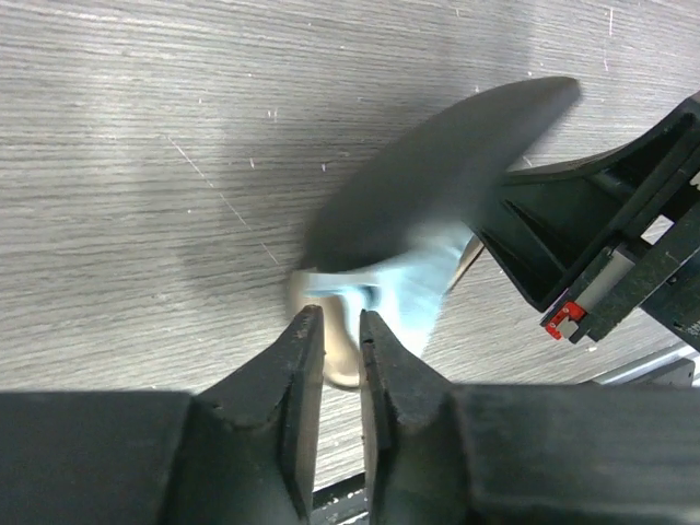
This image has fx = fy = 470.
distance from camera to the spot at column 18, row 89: 0.15 m
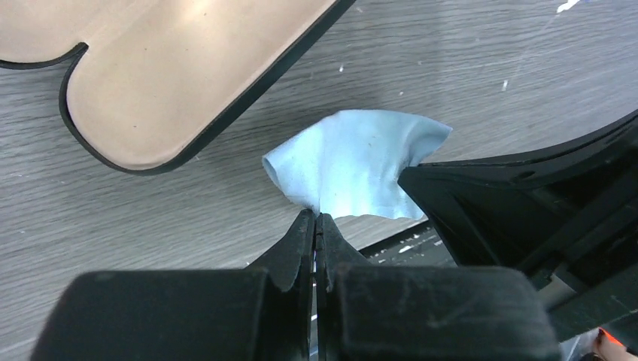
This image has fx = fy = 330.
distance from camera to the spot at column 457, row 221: 0.17 m
